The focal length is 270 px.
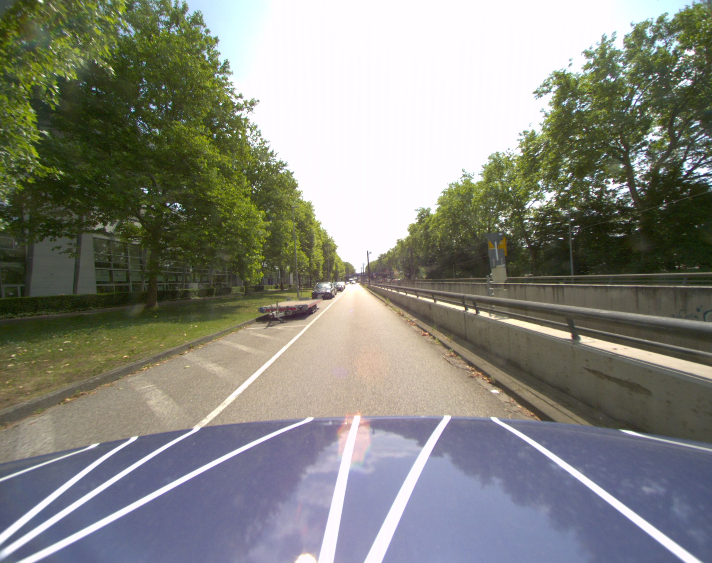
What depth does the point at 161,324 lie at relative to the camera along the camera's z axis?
421 inches

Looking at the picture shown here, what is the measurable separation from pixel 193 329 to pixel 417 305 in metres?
8.44

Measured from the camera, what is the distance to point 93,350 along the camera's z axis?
6898mm

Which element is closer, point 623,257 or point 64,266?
point 623,257

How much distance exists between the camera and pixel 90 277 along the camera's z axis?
30.9 metres

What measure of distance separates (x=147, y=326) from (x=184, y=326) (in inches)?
49.1

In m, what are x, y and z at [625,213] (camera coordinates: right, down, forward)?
(22.33, -5.61, 21.94)

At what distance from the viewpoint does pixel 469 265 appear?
49.2 meters

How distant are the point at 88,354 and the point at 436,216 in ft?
122

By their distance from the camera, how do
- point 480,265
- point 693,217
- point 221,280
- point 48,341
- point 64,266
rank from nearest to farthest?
point 48,341
point 693,217
point 64,266
point 480,265
point 221,280

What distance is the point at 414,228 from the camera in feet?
232

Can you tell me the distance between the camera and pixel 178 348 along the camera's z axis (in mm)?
7026

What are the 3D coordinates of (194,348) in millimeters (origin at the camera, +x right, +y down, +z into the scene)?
(-4163, 1741, 6930)

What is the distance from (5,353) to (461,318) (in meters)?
11.4

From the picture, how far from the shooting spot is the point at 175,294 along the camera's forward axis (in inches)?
1124

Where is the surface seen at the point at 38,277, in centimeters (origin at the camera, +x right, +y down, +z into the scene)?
(-3057, -33, 2595)

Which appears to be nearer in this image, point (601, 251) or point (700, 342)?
point (700, 342)

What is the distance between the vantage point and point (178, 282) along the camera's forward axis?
48621 millimetres

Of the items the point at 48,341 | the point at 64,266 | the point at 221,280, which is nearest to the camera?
the point at 48,341

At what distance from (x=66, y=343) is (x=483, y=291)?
23.1 metres

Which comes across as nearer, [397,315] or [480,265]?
[397,315]

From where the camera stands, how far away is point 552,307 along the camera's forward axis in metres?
13.9

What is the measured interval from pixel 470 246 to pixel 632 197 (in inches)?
983
